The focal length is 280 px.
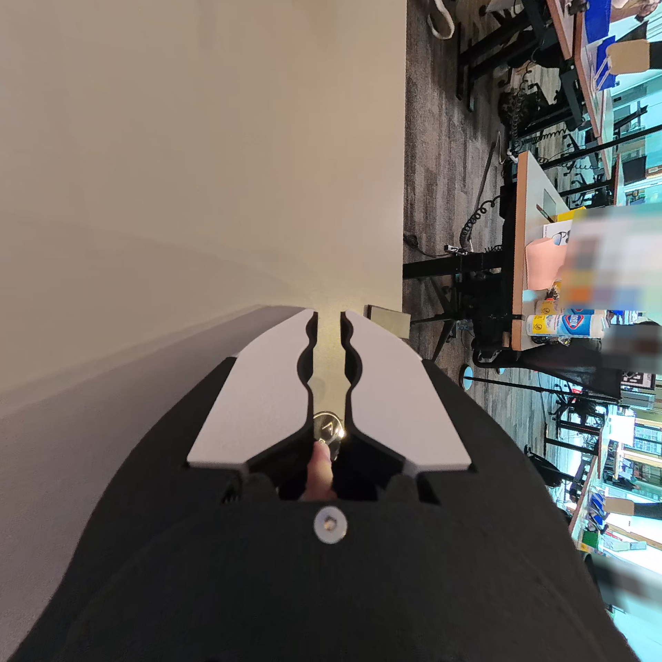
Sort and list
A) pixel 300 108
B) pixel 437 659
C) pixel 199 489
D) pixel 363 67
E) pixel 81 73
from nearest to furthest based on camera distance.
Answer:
pixel 437 659 < pixel 199 489 < pixel 81 73 < pixel 300 108 < pixel 363 67

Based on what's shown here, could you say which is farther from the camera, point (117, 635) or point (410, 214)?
point (410, 214)

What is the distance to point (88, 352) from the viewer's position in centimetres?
9.0

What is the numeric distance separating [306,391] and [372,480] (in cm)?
3.0

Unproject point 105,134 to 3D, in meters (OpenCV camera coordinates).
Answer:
(-0.075, -0.065, 0.092)

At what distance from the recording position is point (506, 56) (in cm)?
216.6

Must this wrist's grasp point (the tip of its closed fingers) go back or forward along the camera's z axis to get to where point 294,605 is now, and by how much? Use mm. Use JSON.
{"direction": "back", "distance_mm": 104}

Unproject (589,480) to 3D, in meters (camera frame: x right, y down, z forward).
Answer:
(2.812, 1.628, 3.018)

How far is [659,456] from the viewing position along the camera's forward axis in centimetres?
418.1

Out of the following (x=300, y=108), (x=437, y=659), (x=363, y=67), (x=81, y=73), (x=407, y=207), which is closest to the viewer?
(x=437, y=659)

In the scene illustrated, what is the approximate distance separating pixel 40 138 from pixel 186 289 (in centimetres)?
5.7

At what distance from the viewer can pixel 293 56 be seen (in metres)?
0.14

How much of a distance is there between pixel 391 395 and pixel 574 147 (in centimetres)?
631.4

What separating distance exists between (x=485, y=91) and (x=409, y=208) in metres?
1.90

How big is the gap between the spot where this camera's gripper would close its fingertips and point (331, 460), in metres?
0.11

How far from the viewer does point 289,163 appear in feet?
0.46

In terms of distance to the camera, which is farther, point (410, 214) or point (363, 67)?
point (410, 214)

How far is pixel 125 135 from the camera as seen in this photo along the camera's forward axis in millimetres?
95

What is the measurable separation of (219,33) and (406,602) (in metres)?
0.19

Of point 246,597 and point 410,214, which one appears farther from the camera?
point 410,214

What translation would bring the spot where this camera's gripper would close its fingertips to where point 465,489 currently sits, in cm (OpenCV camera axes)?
(2.9, 4.2, -8.5)

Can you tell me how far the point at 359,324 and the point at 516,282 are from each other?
119.7 cm

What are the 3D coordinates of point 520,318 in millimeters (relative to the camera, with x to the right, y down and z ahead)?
(727, -47, 1067)

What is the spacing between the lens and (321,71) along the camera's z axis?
150 mm

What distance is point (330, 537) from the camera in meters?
0.05

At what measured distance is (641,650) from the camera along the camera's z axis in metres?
3.01

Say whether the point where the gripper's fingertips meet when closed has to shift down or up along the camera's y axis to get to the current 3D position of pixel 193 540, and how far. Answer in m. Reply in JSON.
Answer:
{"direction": "down", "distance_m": 0.044}
